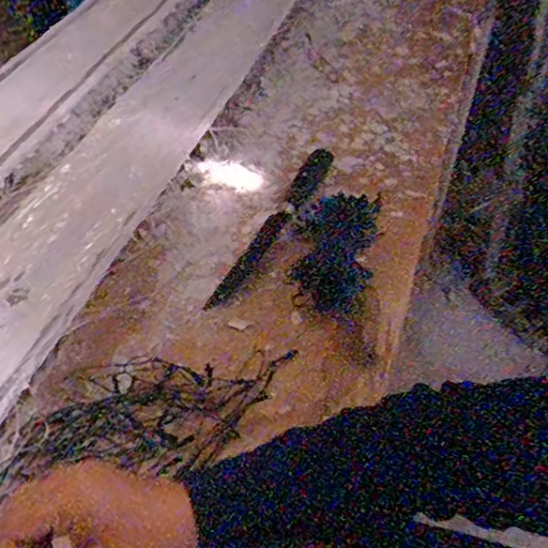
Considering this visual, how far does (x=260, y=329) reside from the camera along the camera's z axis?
1.667 feet

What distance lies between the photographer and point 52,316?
48.8 centimetres

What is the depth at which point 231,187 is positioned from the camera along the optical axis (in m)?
0.656

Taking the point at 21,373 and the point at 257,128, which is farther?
the point at 257,128

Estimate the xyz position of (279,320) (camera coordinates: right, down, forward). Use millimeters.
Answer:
(5, 44, 509)

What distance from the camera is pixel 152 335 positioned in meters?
0.516

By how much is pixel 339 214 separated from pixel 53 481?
36.7 cm

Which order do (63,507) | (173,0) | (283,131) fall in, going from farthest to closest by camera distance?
(173,0) > (283,131) > (63,507)

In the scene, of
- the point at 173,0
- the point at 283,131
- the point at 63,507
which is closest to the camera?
the point at 63,507

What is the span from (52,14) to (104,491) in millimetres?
1174

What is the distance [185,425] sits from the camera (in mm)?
451

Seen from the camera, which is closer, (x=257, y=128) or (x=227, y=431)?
(x=227, y=431)

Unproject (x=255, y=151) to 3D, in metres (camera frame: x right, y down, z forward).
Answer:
(-0.024, -0.160, 0.698)

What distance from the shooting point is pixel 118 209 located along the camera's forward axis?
56.9 centimetres

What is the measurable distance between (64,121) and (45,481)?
1.498ft

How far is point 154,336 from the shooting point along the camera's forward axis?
1.692 ft

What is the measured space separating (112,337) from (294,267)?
192 millimetres

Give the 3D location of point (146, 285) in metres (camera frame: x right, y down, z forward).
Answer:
(-0.133, 0.012, 0.559)

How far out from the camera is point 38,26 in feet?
4.143

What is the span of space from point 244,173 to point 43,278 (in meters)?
0.279

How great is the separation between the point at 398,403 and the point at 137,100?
1.669 ft

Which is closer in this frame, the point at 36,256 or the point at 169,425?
the point at 169,425

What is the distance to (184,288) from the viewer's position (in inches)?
21.96
